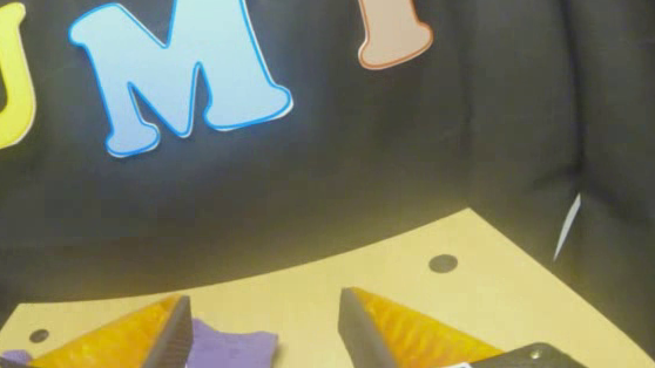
camera to the spot at pixel (420, 196) distance pls
1) 394 millimeters
2) 200 millimeters
3) 777 millimeters
3

Where along the depth axis is the spot at pixel (357, 12), counting from the camera?
1) 424 millimeters
2) 595 millimeters
2

Looking at this photo, what's the depth of the spot at pixel (60, 244)?
1) 363 millimeters
2) 653 millimeters
2

Which is at less depth: the spot at pixel (223, 352) or the spot at pixel (235, 167)?
1) the spot at pixel (223, 352)
2) the spot at pixel (235, 167)
1

Could you estimate how far the spot at pixel (527, 161) is from the camera?
1) 351 millimeters
2) 747 millimeters
3) 165 millimeters
2

How far is the spot at pixel (540, 12) from me, looking through this camera?
1) 617 millimeters
2) 365 millimeters
1

